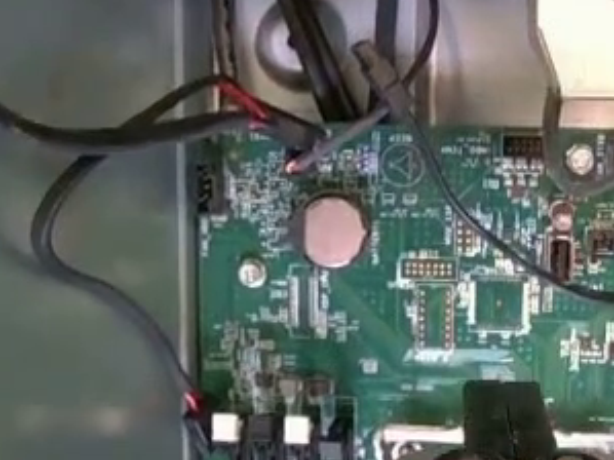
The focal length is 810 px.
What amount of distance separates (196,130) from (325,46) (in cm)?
7.4

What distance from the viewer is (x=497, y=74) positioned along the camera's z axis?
23.7 centimetres

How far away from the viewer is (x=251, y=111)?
20.3cm

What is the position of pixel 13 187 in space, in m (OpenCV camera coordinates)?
(-0.054, -0.008, 0.160)

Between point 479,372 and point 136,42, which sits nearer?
point 136,42

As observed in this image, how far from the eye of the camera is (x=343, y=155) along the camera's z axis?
237 millimetres

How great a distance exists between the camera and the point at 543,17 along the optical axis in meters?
0.140

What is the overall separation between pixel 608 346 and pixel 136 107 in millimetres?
146

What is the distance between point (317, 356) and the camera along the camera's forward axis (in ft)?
0.815

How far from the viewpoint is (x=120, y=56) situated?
0.668ft

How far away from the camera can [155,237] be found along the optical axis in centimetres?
22.6

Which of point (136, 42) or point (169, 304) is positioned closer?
point (136, 42)

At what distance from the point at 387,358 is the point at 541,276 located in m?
0.058

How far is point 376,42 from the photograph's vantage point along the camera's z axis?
245 mm

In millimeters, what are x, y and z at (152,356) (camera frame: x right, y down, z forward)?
(-41, 34, 230)

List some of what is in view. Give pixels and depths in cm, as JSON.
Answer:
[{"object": "green board", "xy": [485, 300], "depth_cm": 23.4}]

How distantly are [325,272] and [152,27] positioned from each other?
0.275 ft
